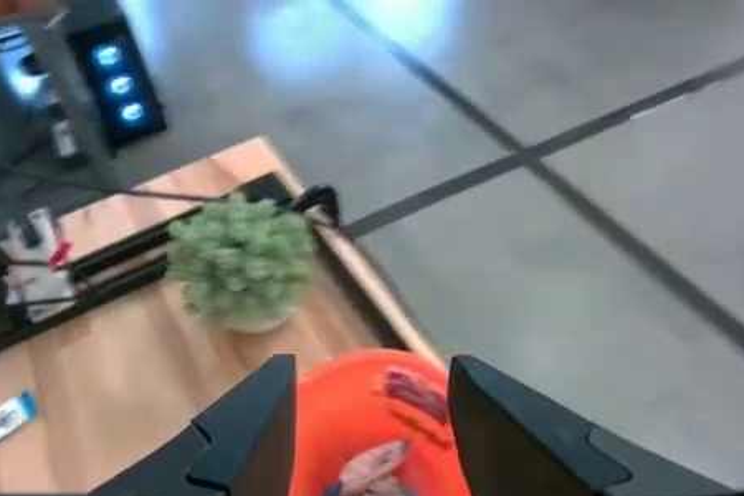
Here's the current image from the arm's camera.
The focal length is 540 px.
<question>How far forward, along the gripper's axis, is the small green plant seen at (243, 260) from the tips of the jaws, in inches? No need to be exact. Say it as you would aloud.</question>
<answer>sixteen inches</answer>
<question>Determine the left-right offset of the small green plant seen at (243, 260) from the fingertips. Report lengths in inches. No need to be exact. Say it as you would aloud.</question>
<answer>four inches to the left</answer>
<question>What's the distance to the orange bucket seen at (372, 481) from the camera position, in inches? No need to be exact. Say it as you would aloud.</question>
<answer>eighteen inches</answer>
